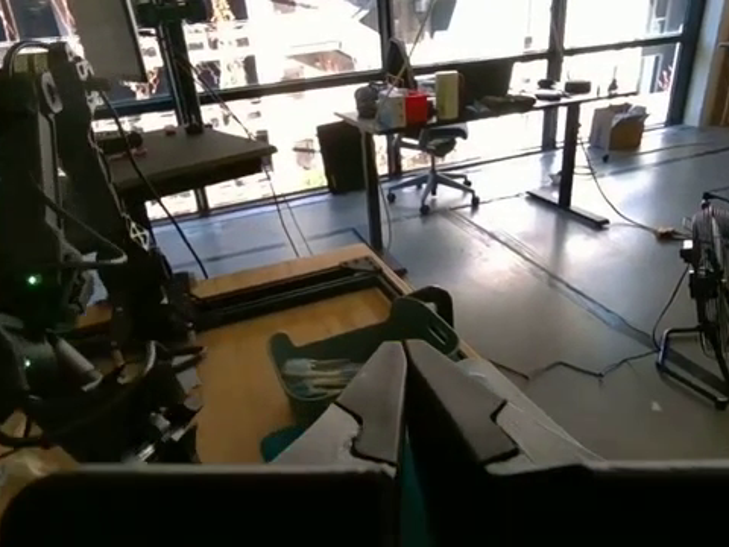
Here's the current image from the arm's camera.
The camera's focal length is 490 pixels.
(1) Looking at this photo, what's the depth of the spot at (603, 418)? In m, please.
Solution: From the lens, the spot at (603, 418) is about 1.673 meters away.
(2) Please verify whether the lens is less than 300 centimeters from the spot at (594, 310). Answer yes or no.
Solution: Yes.
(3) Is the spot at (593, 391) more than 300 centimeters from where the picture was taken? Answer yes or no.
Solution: No.
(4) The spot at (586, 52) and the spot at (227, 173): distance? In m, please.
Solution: Taking depth into account, the spot at (586, 52) and the spot at (227, 173) are 4.233 meters apart.
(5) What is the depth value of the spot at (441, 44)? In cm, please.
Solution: Relative to the camera, the spot at (441, 44) sits at a depth of 378.8 centimeters.
